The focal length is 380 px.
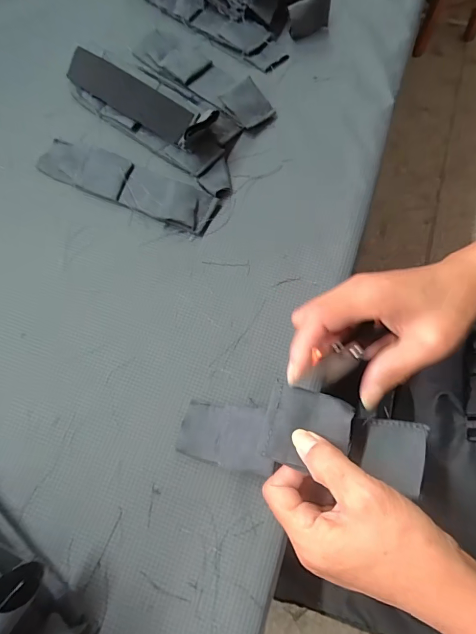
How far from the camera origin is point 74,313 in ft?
1.174

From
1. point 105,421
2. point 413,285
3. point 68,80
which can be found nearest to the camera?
point 413,285

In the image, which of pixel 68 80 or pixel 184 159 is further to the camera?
pixel 68 80

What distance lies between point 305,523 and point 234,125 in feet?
1.302

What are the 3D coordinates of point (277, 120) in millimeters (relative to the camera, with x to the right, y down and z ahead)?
(46, -229, 438)

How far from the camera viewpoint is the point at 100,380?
0.337 metres

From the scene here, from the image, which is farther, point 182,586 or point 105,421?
point 105,421

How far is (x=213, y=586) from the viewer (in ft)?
0.915

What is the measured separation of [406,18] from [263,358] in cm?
48.2

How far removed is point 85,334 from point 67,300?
0.136 ft

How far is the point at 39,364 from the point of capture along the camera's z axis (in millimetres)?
347

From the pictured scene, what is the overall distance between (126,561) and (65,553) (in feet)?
0.156

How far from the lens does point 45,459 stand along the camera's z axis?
1.041 ft

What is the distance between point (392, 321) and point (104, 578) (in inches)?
10.97

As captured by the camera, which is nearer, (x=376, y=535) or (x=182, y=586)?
(x=376, y=535)

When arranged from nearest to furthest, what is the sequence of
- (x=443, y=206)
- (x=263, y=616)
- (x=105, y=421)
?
(x=263, y=616) → (x=105, y=421) → (x=443, y=206)

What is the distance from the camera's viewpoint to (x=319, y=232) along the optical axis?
38.8cm

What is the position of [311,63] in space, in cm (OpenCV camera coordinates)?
(9.1, -31.1, 46.4)

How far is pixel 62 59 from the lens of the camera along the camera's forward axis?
484 mm

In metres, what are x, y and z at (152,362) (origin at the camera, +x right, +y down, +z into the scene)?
(-0.078, 0.041, 0.343)

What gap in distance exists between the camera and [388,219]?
136.7 centimetres

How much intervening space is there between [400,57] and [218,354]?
436mm

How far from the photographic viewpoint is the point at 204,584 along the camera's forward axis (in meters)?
0.280
